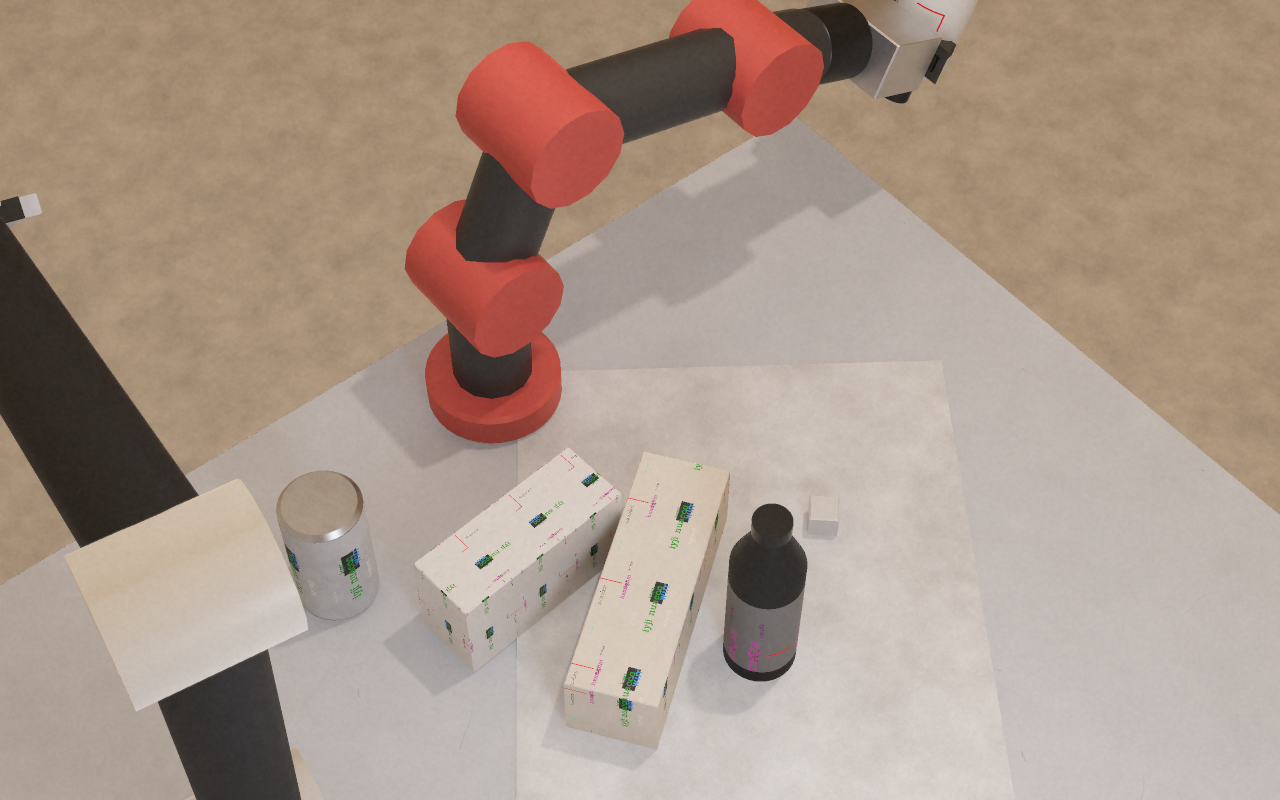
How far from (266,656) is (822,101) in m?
2.37

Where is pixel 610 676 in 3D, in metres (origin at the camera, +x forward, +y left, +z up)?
(1.409, 0.022, -0.205)

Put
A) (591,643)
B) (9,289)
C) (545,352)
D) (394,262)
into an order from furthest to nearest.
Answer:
1. (394,262)
2. (545,352)
3. (591,643)
4. (9,289)

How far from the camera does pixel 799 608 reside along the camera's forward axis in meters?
1.42

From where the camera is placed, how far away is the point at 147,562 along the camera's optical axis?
2.790 feet

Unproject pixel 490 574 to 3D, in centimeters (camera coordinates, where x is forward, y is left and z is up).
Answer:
(143.9, 11.3, -13.2)

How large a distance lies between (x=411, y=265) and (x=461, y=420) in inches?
5.83

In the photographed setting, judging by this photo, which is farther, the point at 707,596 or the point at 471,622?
the point at 707,596

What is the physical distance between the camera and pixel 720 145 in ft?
10.27

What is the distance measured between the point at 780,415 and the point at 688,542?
0.21 metres

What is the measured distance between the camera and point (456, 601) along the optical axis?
1.42 m

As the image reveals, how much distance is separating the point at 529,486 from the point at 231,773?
488 millimetres

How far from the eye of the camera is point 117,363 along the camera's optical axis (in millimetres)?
2854

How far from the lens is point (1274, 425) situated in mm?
2787

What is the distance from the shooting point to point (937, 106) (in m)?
3.19

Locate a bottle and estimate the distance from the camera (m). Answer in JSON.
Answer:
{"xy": [764, 597], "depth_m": 1.384}

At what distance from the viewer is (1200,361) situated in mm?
2859

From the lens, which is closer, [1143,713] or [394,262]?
[1143,713]
